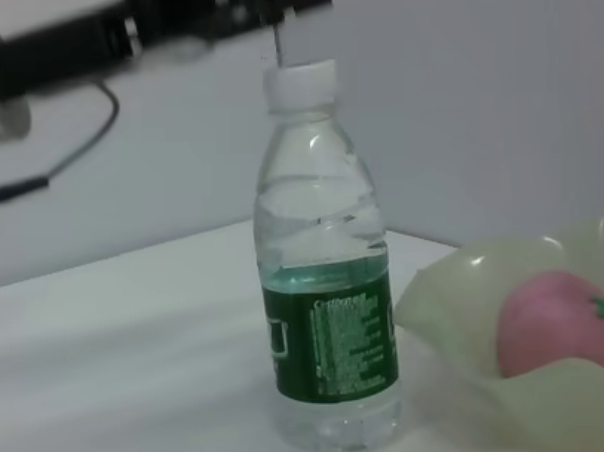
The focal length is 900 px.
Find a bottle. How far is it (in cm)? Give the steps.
Position in the image: (319, 224)
Endpoints: (299, 67), (347, 451)
Size in pixels = √((347 − 299)² + (451 − 67)²) = 387 px
Real size ≈ 17.6 cm
Distance = focal length × real size ÷ size in pixels = 900 × 17.6 ÷ 387 = 40.9 cm
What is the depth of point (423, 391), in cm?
47.0
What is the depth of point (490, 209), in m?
0.641
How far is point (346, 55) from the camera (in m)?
0.750
